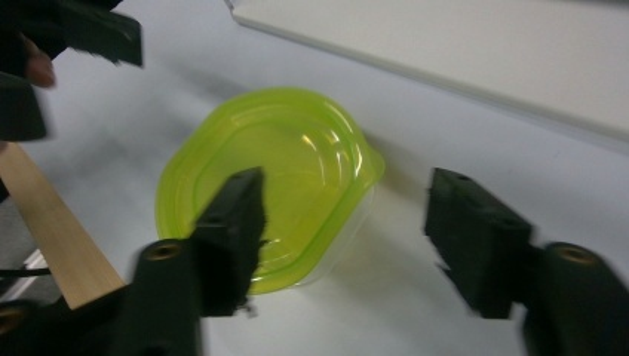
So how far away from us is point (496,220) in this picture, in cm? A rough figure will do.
~7 cm.
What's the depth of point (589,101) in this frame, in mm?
~168 mm.
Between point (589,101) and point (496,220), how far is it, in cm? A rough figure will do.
~15 cm.
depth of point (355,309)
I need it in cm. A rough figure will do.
~17 cm.
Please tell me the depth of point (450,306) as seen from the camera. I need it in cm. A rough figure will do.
~16 cm.
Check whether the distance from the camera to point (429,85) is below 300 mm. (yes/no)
Yes.
